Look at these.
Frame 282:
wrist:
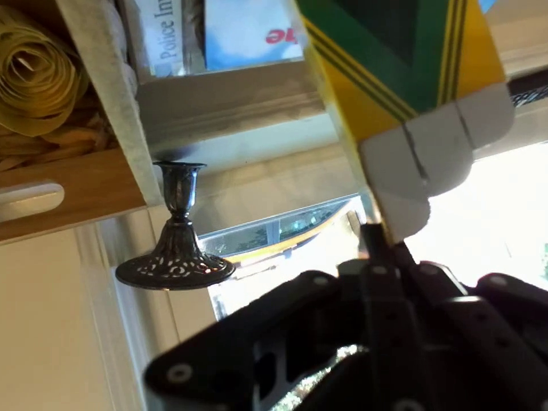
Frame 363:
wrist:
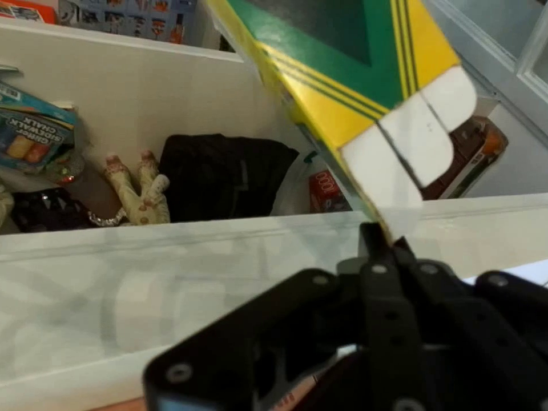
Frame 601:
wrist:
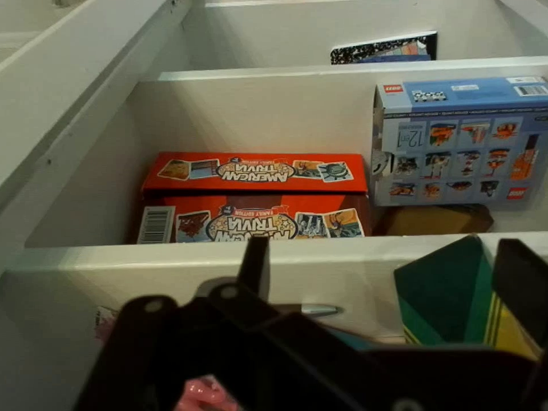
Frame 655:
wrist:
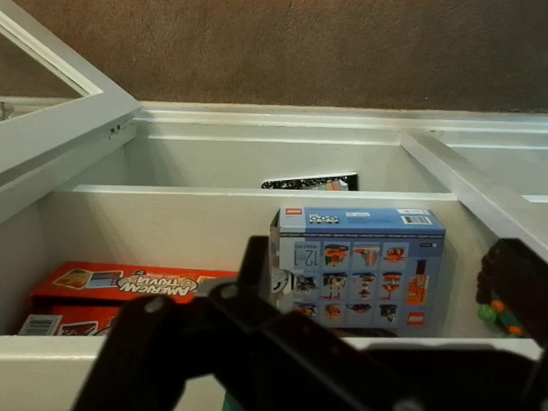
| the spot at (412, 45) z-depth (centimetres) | 80 |
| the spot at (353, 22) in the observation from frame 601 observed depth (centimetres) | 70 |
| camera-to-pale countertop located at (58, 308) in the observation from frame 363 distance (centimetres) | 21 |
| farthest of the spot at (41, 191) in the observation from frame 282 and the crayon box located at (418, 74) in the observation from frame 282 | spot at (41, 191) in the observation from frame 282 |
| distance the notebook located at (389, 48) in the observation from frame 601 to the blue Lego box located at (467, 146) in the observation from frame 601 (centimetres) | 33 |
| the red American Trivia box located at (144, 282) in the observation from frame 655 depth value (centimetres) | 52 |
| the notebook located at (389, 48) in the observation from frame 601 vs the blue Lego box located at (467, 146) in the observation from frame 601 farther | notebook |
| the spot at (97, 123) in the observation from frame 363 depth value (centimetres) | 55 |
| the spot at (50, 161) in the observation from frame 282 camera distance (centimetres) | 29 |
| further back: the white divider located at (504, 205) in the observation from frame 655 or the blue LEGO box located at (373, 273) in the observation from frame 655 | blue LEGO box |
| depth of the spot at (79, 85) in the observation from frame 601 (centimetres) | 35 |
